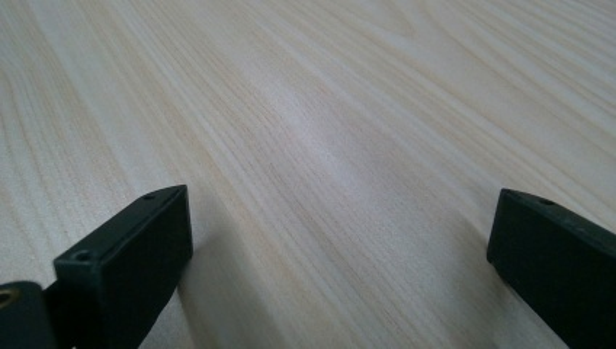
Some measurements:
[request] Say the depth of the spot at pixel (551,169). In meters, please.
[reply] 0.111 meters or so.
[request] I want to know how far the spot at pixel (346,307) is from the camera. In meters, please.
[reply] About 0.090 meters from the camera.
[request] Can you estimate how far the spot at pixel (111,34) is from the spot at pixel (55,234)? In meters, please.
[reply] About 0.095 meters.
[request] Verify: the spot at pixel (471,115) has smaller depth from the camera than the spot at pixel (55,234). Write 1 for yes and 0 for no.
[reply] 0
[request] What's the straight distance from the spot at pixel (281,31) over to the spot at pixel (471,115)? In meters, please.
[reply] It comes to 0.089 meters.
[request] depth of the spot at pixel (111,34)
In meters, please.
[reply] I'd say 0.144 meters.
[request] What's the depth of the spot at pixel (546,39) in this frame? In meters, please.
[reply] 0.141 meters from the camera.
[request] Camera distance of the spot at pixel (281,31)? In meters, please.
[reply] Close to 0.144 meters.
